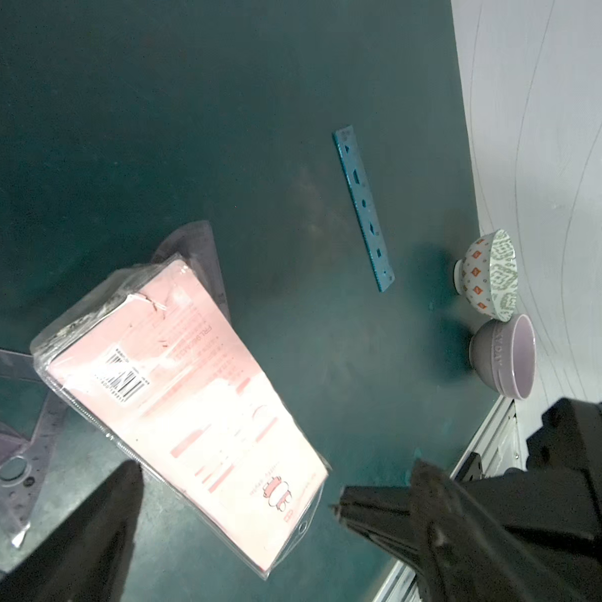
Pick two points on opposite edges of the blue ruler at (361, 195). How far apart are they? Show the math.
True span ~ 15.6 cm
Opposite edges: (342, 129), (388, 286)
Span in the image = sqrt((388 - 342)**2 + (286 - 129)**2) = 164 px
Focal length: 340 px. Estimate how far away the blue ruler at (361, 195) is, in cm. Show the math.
Distance = focal length * true span / span in the image = 340 * 15.6 / 164 = 32.3 cm
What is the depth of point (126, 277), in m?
0.183
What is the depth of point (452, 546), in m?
0.079
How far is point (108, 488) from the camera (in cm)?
8.1
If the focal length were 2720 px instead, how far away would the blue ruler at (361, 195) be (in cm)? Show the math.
Distance = focal length * true span / span in the image = 2720 * 15.6 / 164 = 258.7 cm
